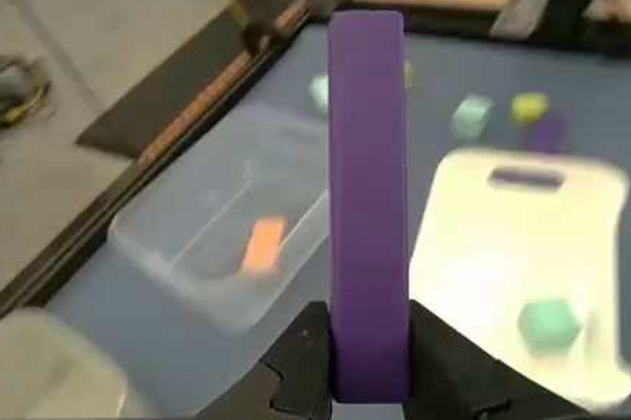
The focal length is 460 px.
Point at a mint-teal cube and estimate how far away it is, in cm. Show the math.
Location: (547, 321)
Endpoints: (521, 330), (578, 322)
Size in pixels = √((578 − 521)² + (330 − 322)²) = 58 px
True size ≈ 4.1 cm
Depth = focal length × true size ÷ size in pixels = 460 × 4.1 ÷ 58 = 32.5 cm
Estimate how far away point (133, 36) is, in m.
2.728
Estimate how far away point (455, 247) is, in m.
0.430
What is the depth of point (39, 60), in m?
2.652
